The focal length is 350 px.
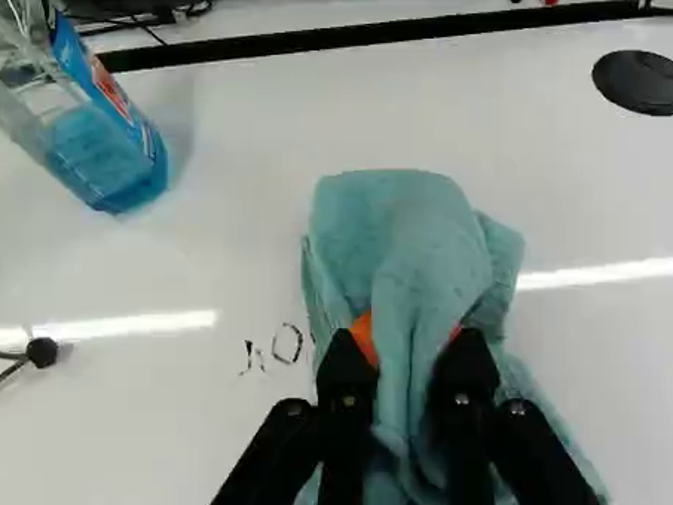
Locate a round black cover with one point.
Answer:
(644, 80)

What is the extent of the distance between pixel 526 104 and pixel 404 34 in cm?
14.8

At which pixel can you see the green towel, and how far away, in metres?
(413, 238), 0.137 metres

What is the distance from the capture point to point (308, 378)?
0.680 ft

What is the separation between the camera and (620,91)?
27.1 centimetres

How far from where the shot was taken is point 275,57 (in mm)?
362

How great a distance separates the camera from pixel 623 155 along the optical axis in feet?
0.793

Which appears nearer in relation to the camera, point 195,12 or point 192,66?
point 192,66

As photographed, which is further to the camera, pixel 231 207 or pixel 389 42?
pixel 389 42

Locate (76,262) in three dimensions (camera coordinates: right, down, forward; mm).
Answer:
(-175, 7, 278)

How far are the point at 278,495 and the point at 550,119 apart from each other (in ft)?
1.024

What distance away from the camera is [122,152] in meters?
0.262

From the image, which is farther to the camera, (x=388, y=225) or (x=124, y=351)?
(x=124, y=351)

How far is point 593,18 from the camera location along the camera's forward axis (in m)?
0.326

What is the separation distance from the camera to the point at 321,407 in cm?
12.8

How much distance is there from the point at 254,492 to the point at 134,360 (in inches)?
6.38

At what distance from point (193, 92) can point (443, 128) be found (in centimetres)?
22.9

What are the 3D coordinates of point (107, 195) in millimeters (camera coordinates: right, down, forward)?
(-152, -39, 273)

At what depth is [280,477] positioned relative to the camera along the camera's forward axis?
11.3cm
